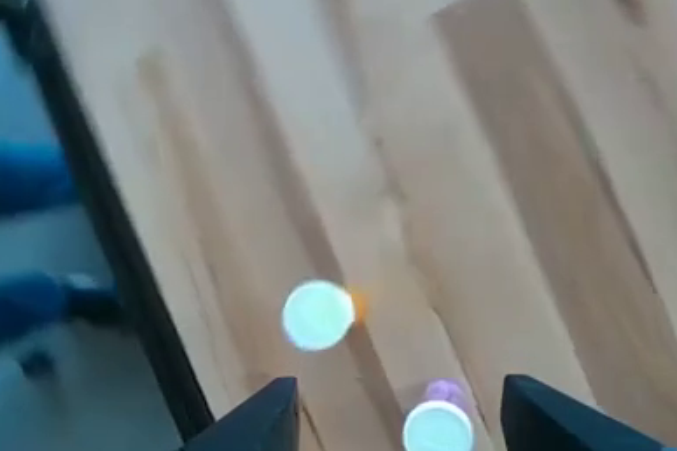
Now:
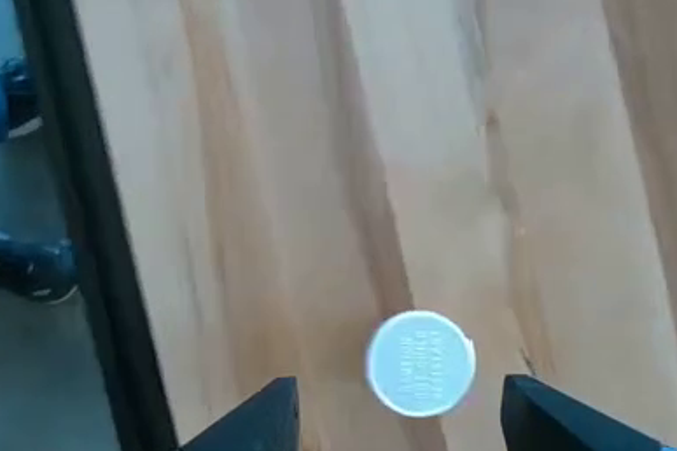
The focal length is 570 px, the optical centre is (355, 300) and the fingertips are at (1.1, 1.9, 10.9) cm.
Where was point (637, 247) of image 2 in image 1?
[500, 212]
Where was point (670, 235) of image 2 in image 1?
[524, 199]
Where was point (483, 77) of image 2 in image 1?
[365, 108]
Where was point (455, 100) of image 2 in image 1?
[346, 126]
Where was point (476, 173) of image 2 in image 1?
[374, 183]
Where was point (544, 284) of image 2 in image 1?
[436, 251]
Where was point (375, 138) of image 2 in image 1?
[293, 156]
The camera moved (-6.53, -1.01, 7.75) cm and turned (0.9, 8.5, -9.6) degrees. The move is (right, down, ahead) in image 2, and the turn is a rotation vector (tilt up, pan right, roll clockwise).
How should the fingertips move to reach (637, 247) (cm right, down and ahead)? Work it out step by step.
In image 1: (500, 212)
Lens distortion: small
With the camera's turn undone = (500, 212) rotated by (-0.9, -8.5, 9.6) degrees = (424, 241)
Parallax in x = 424 − 637 = -213 px
Pixels from centre = 424 − 355 = 69 px
Depth = (focal length × move right − pixels from centre × move ahead) / parallax = (570 × (-6.53) − 69 × 7.75) / (-213) = (-3722.1 − 534.75) / (-213) = -4256.85 / (-213) = 20.0 cm
Right of the camera = (x − centre x) × depth / focal length = (637 − 355) × 20.0 / 570 = 9.9 cm
Down from the camera = (y − centre y) × depth / focal length = (247 − 300) × 20.0 / 570 = -1.9 cm
Offset = (right, down, depth) − fingertips = (9.9, -1.9, 20.0) − (1.1, 1.9, 10.9) = (8.8, -3.8, 9.1) cm
Between the fingers? no
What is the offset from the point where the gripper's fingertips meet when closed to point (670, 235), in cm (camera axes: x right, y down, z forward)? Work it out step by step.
In image 1: (524, 199)
Lens distortion: small
With the camera's turn undone = (524, 199) rotated by (-0.9, -8.5, 9.6) degrees = (448, 233)
Parallax in x = 448 − 670 = -222 px
Pixels from centre = 448 − 355 = 93 px
Depth = (focal length × move right − pixels from centre × move ahead) / parallax = (570 × (-6.53) − 93 × 7.75) / (-222) = (-3722.1 − 720.75) / (-222) = -4442.85 / (-222) = 20.0 cm
Right of the camera = (x − centre x) × depth / focal length = (670 − 355) × 20.0 / 570 = 11.1 cm
Down from the camera = (y − centre y) × depth / focal length = (235 − 300) × 20.0 / 570 = -2.3 cm
Offset = (right, down, depth) − fingertips = (11.1, -2.3, 20.0) − (1.1, 1.9, 10.9) = (10.0, -4.2, 9.1) cm
Between the fingers? no
